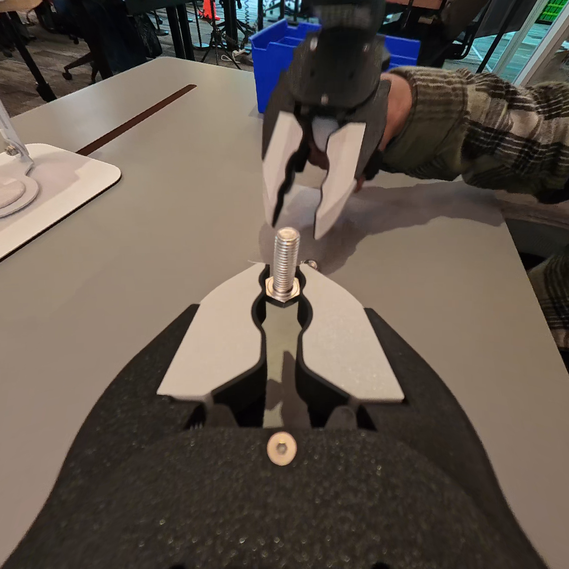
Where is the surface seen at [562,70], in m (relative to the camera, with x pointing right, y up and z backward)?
(3.126, 2.397, -2.680)

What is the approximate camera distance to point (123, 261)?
0.774ft

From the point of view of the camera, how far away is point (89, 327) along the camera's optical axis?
196mm

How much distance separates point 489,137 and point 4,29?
4935 millimetres

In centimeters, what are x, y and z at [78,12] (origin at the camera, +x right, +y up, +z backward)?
(-140.6, 185.9, -162.9)

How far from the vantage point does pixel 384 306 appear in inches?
9.02

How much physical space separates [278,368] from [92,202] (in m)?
0.291

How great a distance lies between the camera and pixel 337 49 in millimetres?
179

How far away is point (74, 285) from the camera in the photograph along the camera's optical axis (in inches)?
8.50

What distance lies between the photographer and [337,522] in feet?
0.133

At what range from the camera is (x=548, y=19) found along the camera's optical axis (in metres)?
3.254

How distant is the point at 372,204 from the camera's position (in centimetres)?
32.2

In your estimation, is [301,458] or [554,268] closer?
[301,458]

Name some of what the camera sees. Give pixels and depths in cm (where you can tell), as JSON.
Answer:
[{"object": "blue bin", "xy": [277, 52], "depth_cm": 37.2}, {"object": "grey table", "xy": [154, 246], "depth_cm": 25.0}, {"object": "small silver nut", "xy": [312, 263]}, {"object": "silver bolt", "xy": [286, 255], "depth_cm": 9.4}]

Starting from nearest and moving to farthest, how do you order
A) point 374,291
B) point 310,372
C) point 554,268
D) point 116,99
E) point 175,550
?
point 175,550
point 310,372
point 374,291
point 554,268
point 116,99

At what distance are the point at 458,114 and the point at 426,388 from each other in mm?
293

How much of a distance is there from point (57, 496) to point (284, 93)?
0.827 ft

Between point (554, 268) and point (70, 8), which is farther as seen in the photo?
point (70, 8)
